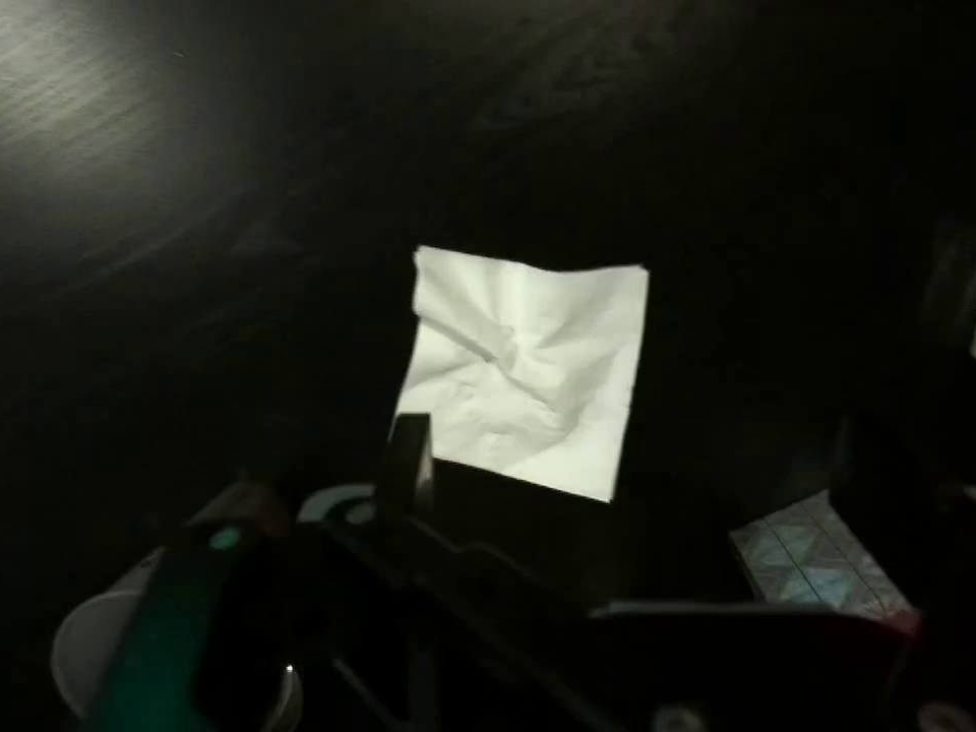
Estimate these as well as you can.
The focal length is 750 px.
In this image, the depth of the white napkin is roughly 51.2 centimetres.
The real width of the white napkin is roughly 15.5 centimetres.
